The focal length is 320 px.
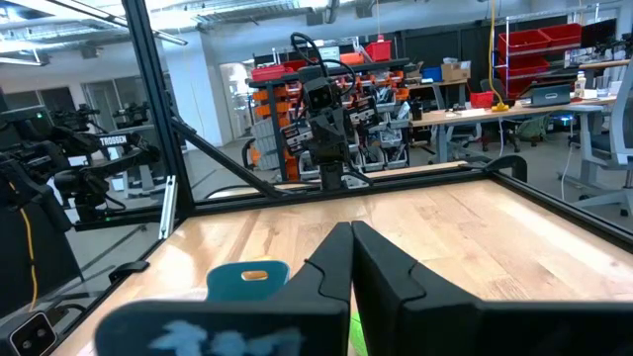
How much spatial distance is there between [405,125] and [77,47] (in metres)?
4.68

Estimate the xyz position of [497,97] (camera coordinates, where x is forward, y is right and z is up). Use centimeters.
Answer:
(230.6, 131.4, 59.4)

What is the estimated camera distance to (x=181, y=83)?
4821mm

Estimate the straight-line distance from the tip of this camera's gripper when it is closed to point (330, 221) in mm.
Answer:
522

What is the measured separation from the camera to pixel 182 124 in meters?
0.69

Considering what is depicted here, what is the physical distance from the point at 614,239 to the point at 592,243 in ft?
0.08

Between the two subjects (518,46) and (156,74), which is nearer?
(156,74)

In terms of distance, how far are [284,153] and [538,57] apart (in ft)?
9.41

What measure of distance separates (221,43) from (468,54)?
3.43m

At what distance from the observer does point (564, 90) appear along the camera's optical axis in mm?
2116

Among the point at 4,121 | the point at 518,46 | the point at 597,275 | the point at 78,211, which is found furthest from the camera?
the point at 518,46

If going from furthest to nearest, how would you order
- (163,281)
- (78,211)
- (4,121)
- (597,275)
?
(78,211) → (4,121) → (163,281) → (597,275)

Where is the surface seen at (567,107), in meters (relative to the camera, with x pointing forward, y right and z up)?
(1.987, 1.572, 0.451)

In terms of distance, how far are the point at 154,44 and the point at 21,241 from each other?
6.987 feet

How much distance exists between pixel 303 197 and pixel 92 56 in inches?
198.37

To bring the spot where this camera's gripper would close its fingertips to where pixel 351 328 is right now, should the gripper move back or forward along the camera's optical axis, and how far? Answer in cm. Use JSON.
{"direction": "forward", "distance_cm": 22.4}

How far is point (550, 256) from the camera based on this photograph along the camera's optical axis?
413 millimetres

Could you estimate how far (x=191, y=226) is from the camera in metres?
0.68

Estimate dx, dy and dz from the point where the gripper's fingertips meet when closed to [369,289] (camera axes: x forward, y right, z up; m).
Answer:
(-0.031, 0.002, -0.008)

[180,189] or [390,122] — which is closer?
[180,189]

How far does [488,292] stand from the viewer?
1.195ft

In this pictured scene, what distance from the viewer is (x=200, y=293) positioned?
15.89 inches

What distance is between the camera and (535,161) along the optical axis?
10.344 ft

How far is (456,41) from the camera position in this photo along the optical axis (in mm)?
3562

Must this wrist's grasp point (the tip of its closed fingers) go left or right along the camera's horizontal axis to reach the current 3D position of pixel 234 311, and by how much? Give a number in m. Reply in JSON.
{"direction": "left", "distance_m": 0.019}

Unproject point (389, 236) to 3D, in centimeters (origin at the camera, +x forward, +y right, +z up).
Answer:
(52.8, 11.9, -9.6)

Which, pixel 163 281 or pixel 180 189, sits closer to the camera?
pixel 163 281
